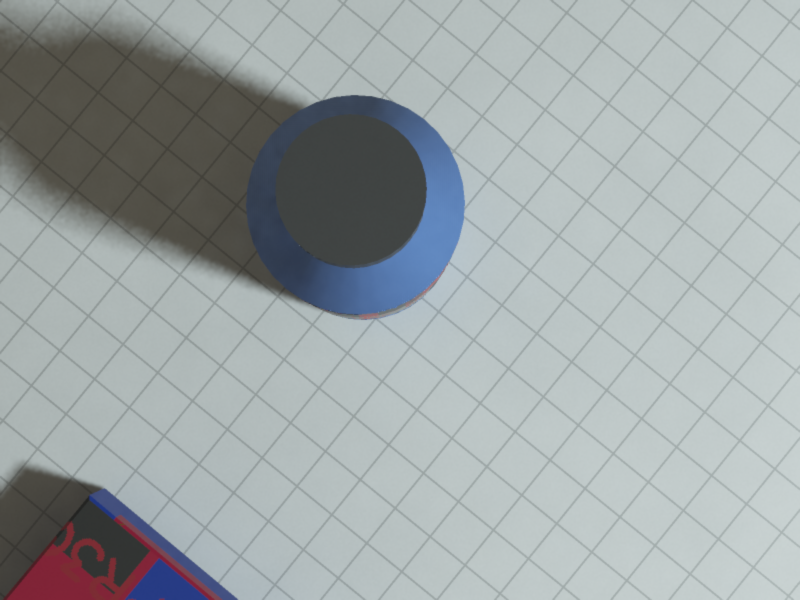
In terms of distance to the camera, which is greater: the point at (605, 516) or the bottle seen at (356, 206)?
the point at (605, 516)

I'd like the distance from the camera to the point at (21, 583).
474 mm

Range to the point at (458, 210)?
415 mm

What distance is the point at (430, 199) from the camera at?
401 mm

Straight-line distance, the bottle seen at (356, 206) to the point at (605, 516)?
153 mm

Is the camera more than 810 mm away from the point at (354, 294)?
nope

